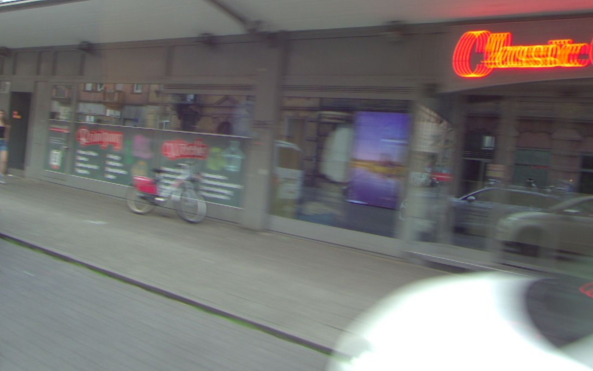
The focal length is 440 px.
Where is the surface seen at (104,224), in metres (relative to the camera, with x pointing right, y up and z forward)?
(-3.12, -0.60, 7.05)

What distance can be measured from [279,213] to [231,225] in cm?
90

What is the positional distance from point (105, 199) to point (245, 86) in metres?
4.24

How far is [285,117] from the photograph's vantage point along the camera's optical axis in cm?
777

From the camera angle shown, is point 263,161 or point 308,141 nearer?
point 263,161

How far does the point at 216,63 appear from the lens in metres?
8.31

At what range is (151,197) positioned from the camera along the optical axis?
8.08 m

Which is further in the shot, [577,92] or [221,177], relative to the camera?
[221,177]

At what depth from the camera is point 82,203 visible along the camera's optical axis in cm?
879

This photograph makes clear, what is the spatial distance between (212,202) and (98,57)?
4754mm

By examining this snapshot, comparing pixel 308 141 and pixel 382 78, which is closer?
pixel 382 78

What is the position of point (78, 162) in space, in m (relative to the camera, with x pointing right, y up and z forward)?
(-5.20, 0.53, 10.29)

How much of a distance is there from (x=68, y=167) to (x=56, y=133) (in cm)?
95

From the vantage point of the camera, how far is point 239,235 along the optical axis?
728cm

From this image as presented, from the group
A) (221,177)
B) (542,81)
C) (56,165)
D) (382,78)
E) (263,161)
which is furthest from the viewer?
(56,165)

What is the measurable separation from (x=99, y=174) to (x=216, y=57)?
157 inches

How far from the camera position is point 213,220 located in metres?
8.26

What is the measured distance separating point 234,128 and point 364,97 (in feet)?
12.5

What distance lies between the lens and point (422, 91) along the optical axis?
6.48m

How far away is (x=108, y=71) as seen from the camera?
9871 mm

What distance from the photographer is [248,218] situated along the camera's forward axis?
7.80 m

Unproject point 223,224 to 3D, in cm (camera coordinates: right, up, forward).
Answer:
(-135, -69, 808)

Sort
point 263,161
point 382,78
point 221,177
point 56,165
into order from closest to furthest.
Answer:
point 382,78 < point 263,161 < point 221,177 < point 56,165
